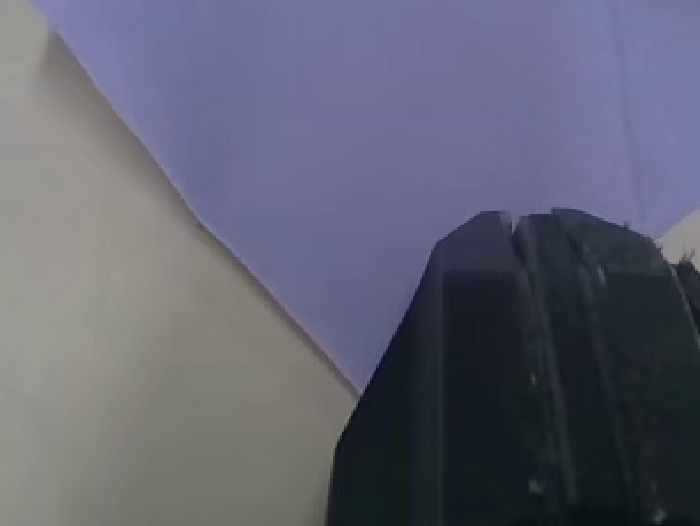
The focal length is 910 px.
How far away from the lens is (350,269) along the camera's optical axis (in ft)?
0.31

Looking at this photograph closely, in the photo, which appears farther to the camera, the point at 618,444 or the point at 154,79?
the point at 154,79

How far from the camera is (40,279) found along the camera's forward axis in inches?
3.75

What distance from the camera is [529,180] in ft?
0.32

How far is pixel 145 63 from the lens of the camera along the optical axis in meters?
0.10

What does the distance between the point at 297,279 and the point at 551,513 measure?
4.5 cm

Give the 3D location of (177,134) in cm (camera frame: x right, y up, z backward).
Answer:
(-1.8, 1.4, -9.7)

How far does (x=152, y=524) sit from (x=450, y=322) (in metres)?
0.04

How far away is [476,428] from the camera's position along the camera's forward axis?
5.9 centimetres

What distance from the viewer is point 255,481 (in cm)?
8.7

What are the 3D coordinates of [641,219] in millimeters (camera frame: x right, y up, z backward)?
(33, 5, -99)

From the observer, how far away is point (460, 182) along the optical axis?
97 mm

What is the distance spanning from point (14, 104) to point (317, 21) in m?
0.03

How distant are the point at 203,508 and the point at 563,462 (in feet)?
0.14

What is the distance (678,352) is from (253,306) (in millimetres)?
44

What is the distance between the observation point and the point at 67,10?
0.322ft

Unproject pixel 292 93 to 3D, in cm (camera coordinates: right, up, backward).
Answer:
(-0.6, 1.8, -9.7)

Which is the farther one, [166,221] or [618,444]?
[166,221]

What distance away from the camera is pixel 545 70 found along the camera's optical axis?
0.334 feet
